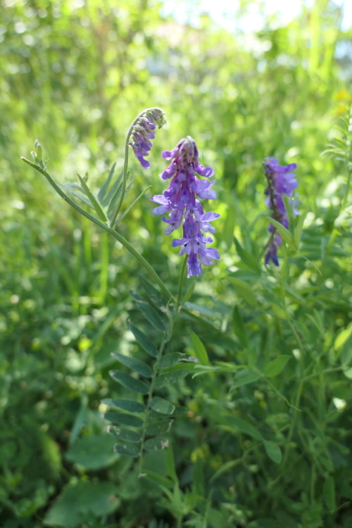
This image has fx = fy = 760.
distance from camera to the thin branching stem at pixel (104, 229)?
approx. 0.299 metres

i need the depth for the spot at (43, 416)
approx. 0.433 metres

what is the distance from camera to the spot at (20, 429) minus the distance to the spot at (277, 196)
approx. 0.091 metres

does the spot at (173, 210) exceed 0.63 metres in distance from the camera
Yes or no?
no

